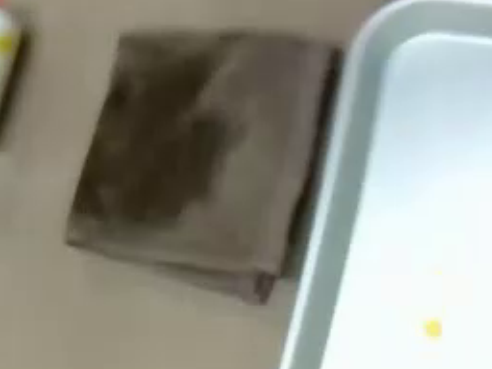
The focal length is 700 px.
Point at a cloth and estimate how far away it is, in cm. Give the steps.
Location: (200, 154)
Opposite edges: (168, 268), (236, 33)
Size in pixels = sqrt((236 - 168)^2 + (268 - 33)^2) = 245 px
Physical size ≈ 16.1 cm
Depth = focal length * physical size / size in pixels = 700 * 16.1 / 245 = 46.0 cm
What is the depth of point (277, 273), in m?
0.391
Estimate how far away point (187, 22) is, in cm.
48.7
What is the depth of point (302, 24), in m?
0.444
